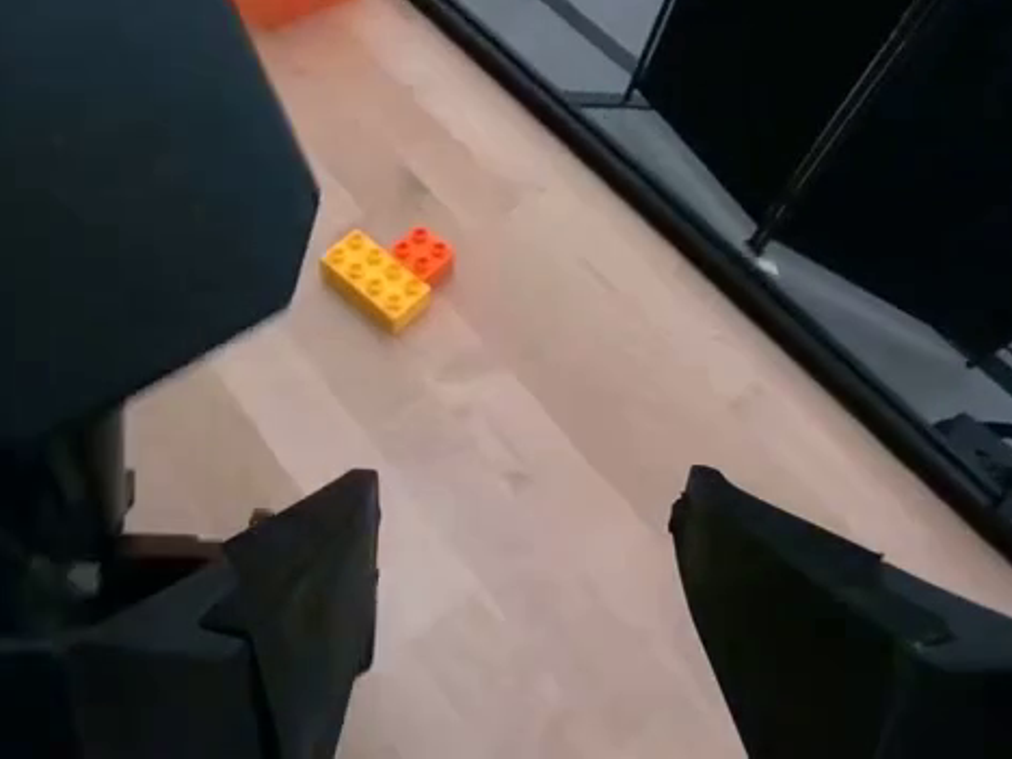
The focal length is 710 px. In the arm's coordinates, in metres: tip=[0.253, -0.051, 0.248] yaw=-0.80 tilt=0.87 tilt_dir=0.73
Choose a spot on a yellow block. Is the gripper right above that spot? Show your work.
Yellow block: pixel (375, 280)
Going straight down, the gripper lands at: (460, 679)
Gap right in the image ≈ -0.054 m
Gap up in the image ≈ 0.217 m
Image right, in the arm's axes = (cos(yaw), sin(yaw)) = (cos(-0.80), sin(-0.80)) = (0.697, -0.717)
Image up, in the arm's axes = (-sin(yaw), cos(yaw)) = (0.717, 0.697)
Move = gap right × image right + gap up × image up = -0.054 × (0.697, -0.717) + 0.217 × (0.717, 0.697) = (0.118, 0.190) m
Target = tip + move = (0.253, -0.051) + (0.118, 0.190) = (0.371, 0.139) m
Distance to move = √(0.118² + 0.190²) = 0.224 m
Lined up (within 0.02 m)? 0.224 ≥ 0.02, so no
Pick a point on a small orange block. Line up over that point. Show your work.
Small orange block: pixel (427, 256)
Going straight down, the gripper lands at: (460, 679)
Gap right in the image ≈ -0.024 m
Gap up in the image ≈ 0.239 m
Image right, in the arm's axes = (cos(yaw), sin(yaw)) = (cos(-0.80), sin(-0.80)) = (0.697, -0.717)
Image up, in the arm's axes = (-sin(yaw), cos(yaw)) = (0.717, 0.697)
Move = gap right × image right + gap up × image up = -0.024 × (0.697, -0.717) + 0.239 × (0.717, 0.697) = (0.155, 0.184) m
Target = tip + move = (0.253, -0.051) + (0.155, 0.184) = (0.408, 0.133) m
Distance to move = √(0.155² + 0.184²) = 0.241 m
Lined up before moving (within 0.02 m)? 0.241 ≥ 0.02, so no
